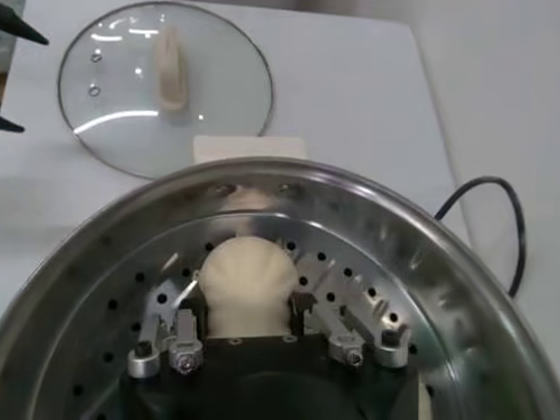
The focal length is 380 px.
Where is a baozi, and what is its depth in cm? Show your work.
Location: (247, 285)
Endpoints: (202, 292), (297, 283)
Size in the image = √((297 - 202)² + (292 - 283)²) = 95 px
True size ≈ 5.8 cm
Depth = focal length · true size / size in the image = 380 · 5.8 / 95 = 23.2 cm
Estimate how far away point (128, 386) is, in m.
0.138
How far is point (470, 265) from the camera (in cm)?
20.4
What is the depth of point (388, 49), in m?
0.555
